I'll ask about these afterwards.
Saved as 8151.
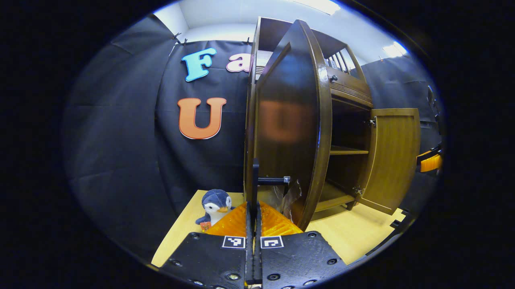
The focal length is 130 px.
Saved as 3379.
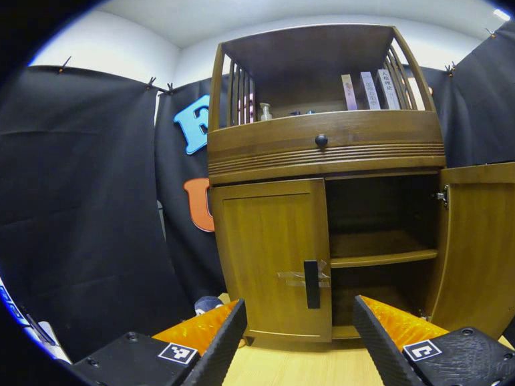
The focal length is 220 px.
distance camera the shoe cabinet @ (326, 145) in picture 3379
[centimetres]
40.5
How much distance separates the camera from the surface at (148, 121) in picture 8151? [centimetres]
52.3
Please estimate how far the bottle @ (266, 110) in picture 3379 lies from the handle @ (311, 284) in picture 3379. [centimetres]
69.2
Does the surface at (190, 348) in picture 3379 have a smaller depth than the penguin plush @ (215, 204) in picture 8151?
Yes.
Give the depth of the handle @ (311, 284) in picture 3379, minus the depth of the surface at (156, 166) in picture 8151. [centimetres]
-18.3
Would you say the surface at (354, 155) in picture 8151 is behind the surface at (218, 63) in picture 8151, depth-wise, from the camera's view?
No.
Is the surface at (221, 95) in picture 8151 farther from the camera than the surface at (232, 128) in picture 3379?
Yes.
